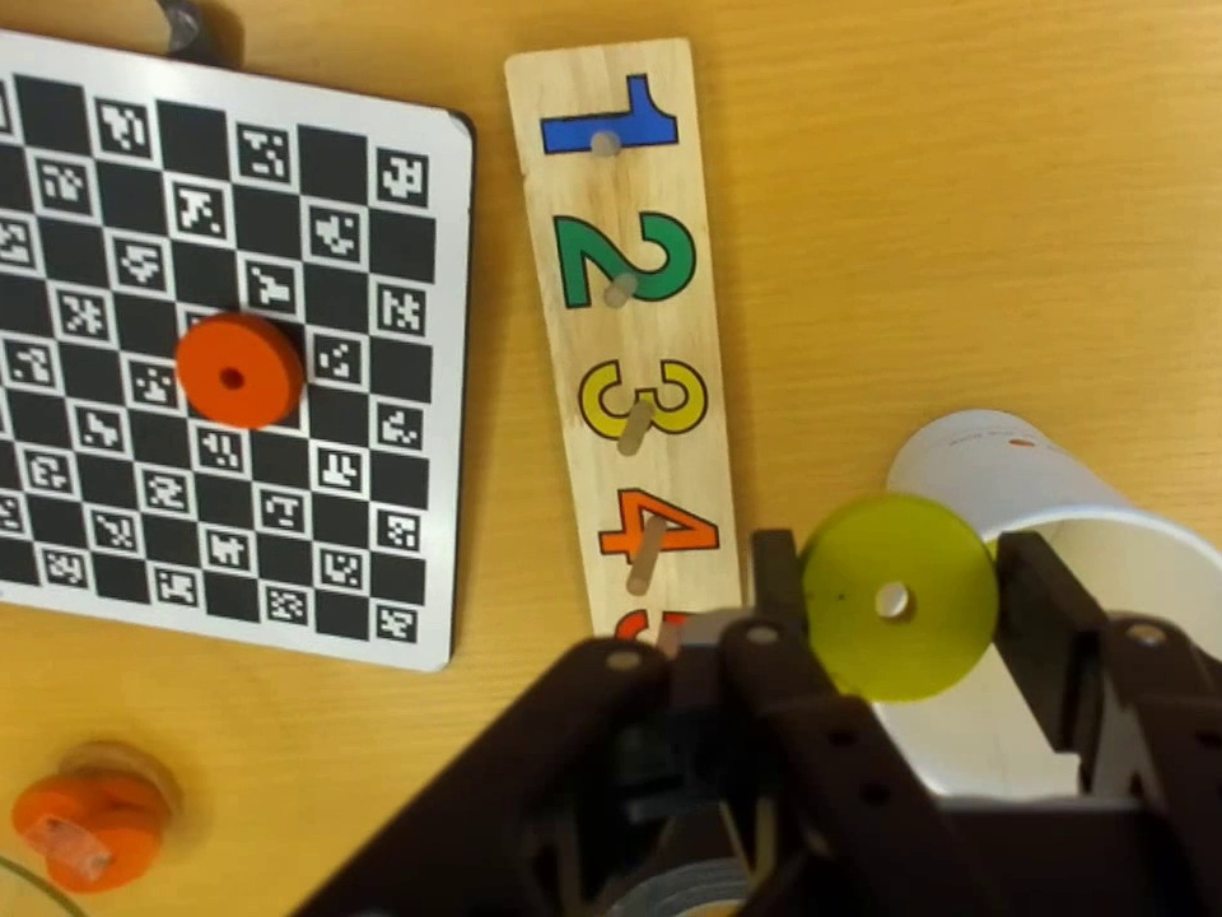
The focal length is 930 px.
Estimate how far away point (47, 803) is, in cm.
35.6
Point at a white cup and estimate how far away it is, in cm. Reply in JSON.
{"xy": [994, 471], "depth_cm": 23.9}
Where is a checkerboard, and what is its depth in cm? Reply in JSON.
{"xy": [103, 511], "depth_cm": 32.6}
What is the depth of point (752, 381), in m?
0.309
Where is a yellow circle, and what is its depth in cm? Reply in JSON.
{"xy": [900, 662], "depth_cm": 17.3}
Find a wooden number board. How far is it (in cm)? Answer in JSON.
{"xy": [625, 345], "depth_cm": 29.4}
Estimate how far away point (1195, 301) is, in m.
0.293
